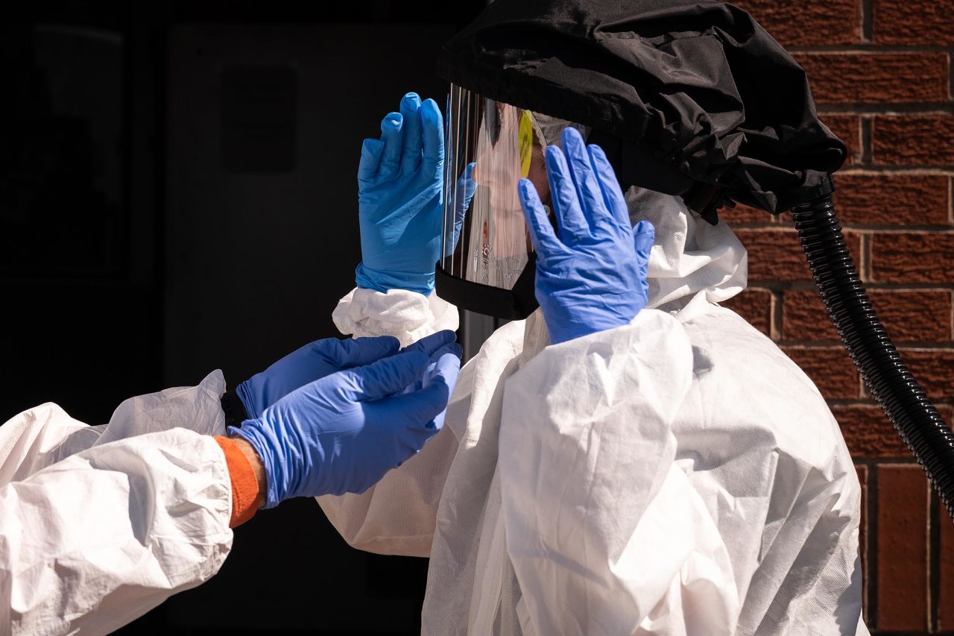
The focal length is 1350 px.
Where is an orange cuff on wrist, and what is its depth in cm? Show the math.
Pixel: (239, 482)
Edges: (231, 439), (246, 520)
Apparent size = √((246 - 231)² + (520 - 439)²) = 82 px
True size ≈ 7.1 cm
Distance = focal length × true size / apparent size = 1350 × 7.1 / 82 = 116.9 cm
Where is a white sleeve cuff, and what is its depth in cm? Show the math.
Pixel: (393, 315)
Edges: (332, 313), (457, 316)
Apparent size = √((457 - 332)² + (316 - 313)²) = 125 px
True size ≈ 13.6 cm
Distance = focal length × true size / apparent size = 1350 × 13.6 / 125 = 146.9 cm
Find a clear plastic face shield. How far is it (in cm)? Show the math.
Pixel: (487, 188)
Edges: (486, 284), (491, 101)
Apparent size = √((491 - 486)² + (284 - 101)²) = 183 px
True size ≈ 17.4 cm
Distance = focal length × true size / apparent size = 1350 × 17.4 / 183 = 128.4 cm
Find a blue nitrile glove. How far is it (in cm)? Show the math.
Pixel: (354, 423)
Edges: (264, 471), (459, 364)
Apparent size = √((459 - 264)² + (471 - 364)²) = 222 px
True size ≈ 20.3 cm
Distance = focal length × true size / apparent size = 1350 × 20.3 / 222 = 123.4 cm
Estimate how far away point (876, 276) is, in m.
1.625
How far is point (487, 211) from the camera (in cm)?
129.2
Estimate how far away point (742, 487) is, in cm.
111.3
